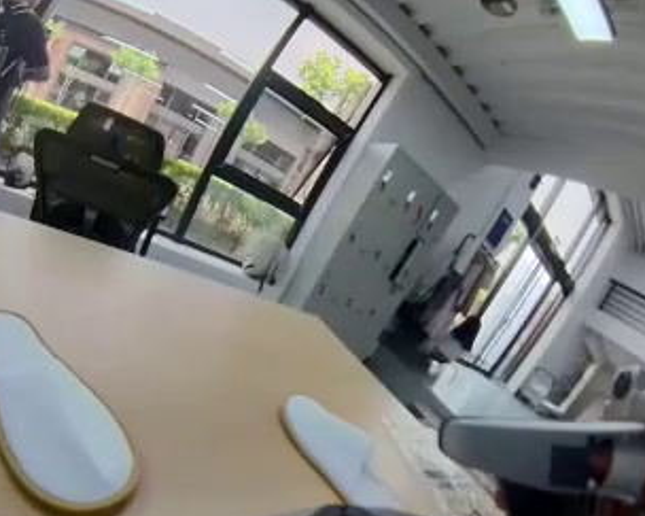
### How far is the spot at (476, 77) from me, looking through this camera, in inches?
100.9 in

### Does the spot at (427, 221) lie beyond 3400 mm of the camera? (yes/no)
No

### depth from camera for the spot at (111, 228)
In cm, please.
117.2 cm

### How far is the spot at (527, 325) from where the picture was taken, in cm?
525.4 cm

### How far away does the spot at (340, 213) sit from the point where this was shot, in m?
2.487 m

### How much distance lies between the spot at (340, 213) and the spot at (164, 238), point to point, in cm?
140.2 cm

